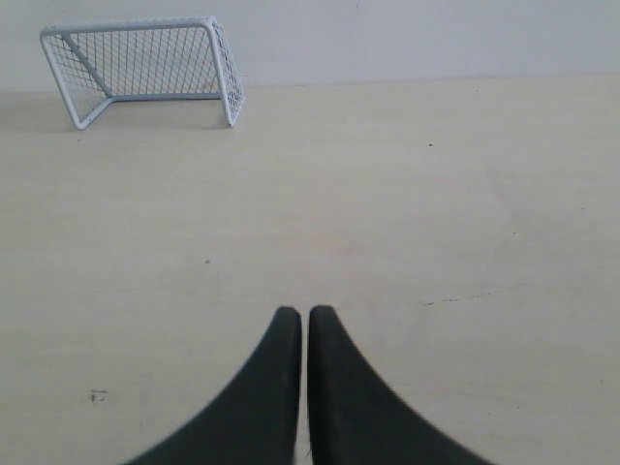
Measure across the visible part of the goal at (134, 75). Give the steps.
Physical size ≈ 21.7 cm
Edges: (56, 80), (237, 70)
Size in the image = √((237 − 56)² + (80 − 70)²) = 181 px
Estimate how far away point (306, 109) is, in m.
0.625
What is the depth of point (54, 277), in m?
0.399
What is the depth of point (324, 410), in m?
0.076
